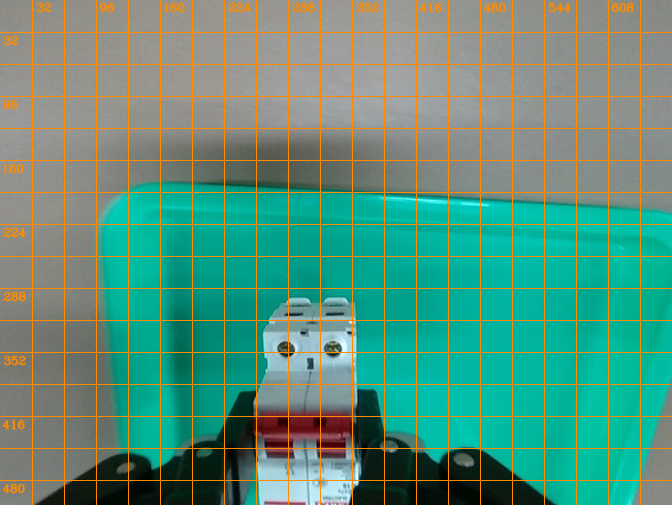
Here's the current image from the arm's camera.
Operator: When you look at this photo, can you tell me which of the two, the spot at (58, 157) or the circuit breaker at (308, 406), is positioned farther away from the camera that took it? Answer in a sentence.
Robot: The spot at (58, 157) is the farther one.
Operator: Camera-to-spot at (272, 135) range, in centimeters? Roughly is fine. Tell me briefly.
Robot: Approximately 24 cm.
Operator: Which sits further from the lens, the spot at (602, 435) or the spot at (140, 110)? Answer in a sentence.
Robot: The spot at (602, 435) is the more distant one.
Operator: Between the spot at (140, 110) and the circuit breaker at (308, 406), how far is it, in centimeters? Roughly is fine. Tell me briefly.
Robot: Straight line: 19 cm.
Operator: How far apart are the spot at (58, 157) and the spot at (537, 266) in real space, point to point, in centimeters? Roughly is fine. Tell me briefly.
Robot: Estimated: 29 cm.
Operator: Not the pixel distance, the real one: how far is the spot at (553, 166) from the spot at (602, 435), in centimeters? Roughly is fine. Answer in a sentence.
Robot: It comes to 18 cm.
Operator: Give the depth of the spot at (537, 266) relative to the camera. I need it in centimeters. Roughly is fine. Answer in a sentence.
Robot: It's 26 cm away.
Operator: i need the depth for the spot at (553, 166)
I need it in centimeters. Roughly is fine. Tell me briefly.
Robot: Roughly 25 cm from the viewpoint.
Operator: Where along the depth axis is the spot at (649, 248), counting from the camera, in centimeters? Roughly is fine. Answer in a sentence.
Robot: That's 24 cm.
